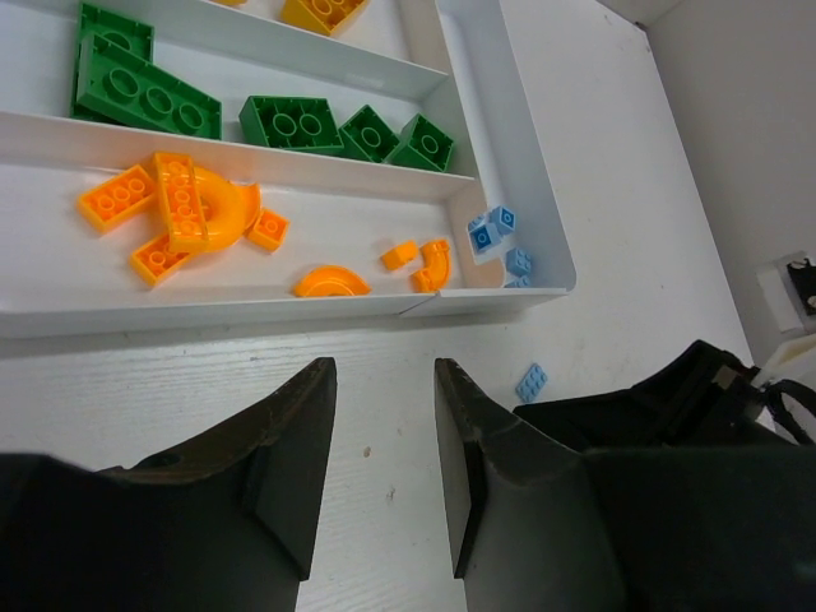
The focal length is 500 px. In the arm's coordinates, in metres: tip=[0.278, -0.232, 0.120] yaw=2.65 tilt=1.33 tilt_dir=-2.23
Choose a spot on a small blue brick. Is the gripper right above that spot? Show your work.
Small blue brick: pixel (533, 381)
Spot straight below the gripper: (260, 422)
Error right in the image ≈ 0.195 m
Error up in the image ≈ 0.047 m
Image right, in the arm's axes = (cos(yaw), sin(yaw)) = (cos(2.65), sin(2.65)) = (-0.882, 0.472)
Image up, in the arm's axes = (-sin(yaw), cos(yaw)) = (-0.472, -0.882)
Move = error right × image right + error up × image up = 0.195 × (-0.882, 0.472) + 0.047 × (-0.472, -0.882) = (-0.194, 0.051) m
New position = tip + move = (0.278, -0.232) + (-0.194, 0.051) = (0.084, -0.181) m
Distance to move = √((-0.194)² + 0.051²) = 0.201 m
Lined up (within 0.02 m)? 0.201 ≥ 0.02, so no
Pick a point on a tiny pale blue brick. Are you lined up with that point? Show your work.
Tiny pale blue brick: pixel (502, 217)
Spot straight below the gripper: (260, 422)
Error right in the image ≈ 0.161 m
Error up in the image ≈ 0.166 m
Image right, in the arm's axes = (cos(yaw), sin(yaw)) = (cos(2.65), sin(2.65)) = (-0.882, 0.472)
Image up, in the arm's axes = (-sin(yaw), cos(yaw)) = (-0.472, -0.882)
Move = error right × image right + error up × image up = 0.161 × (-0.882, 0.472) + 0.166 × (-0.472, -0.882) = (-0.220, -0.070) m
New position = tip + move = (0.278, -0.232) + (-0.220, -0.070) = (0.058, -0.302) m
Distance to move = √((-0.220)² + (-0.070)²) = 0.231 m
Lined up (within 0.02 m)? 0.231 ≥ 0.02, so no
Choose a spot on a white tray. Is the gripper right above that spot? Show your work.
White tray: pixel (69, 281)
Spot straight below the gripper: (260, 422)
Error right in the image ≈ -0.089 m
Error up in the image ≈ 0.049 m
Image right, in the arm's axes = (cos(yaw), sin(yaw)) = (cos(2.65), sin(2.65)) = (-0.882, 0.472)
Image up, in the arm's axes = (-sin(yaw), cos(yaw)) = (-0.472, -0.882)
Move = error right × image right + error up × image up = -0.089 × (-0.882, 0.472) + 0.049 × (-0.472, -0.882) = (0.055, -0.085) m
New position = tip + move = (0.278, -0.232) + (0.055, -0.085) = (0.333, -0.317) m
Distance to move = √(0.055² + (-0.085)²) = 0.101 m
Lined up (within 0.02 m)? 0.101 ≥ 0.02, so no
